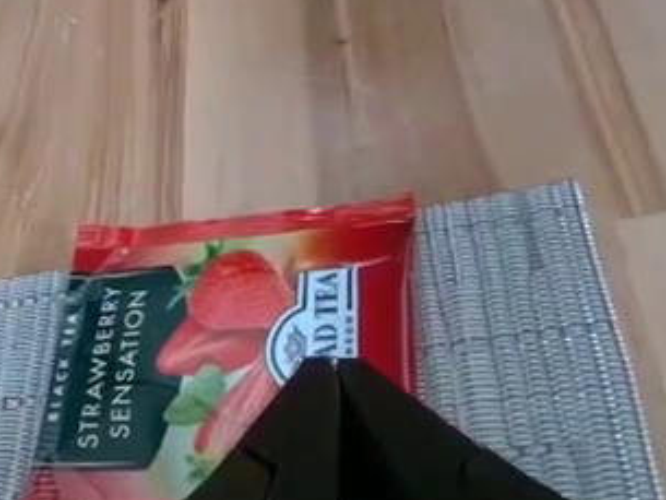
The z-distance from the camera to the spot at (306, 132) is 17 cm.
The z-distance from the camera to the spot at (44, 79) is 20 cm.
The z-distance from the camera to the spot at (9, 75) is 20 cm.
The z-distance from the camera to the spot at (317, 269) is 15 cm.
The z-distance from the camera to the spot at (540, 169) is 15 cm.
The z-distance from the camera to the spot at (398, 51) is 17 cm.
